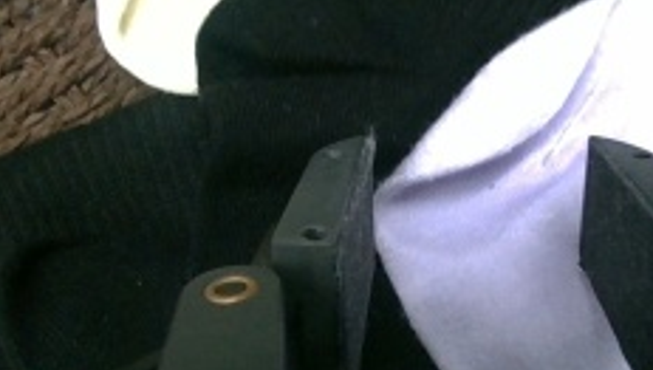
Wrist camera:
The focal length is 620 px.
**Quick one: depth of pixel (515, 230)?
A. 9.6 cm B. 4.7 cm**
A

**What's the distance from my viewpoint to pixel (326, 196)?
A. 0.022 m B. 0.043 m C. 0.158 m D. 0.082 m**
D

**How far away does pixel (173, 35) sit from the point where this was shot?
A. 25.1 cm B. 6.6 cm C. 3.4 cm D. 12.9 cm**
D

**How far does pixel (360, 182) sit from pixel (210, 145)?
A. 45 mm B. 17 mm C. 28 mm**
C

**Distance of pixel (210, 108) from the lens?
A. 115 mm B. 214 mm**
A

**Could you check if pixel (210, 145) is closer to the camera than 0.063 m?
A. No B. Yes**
A

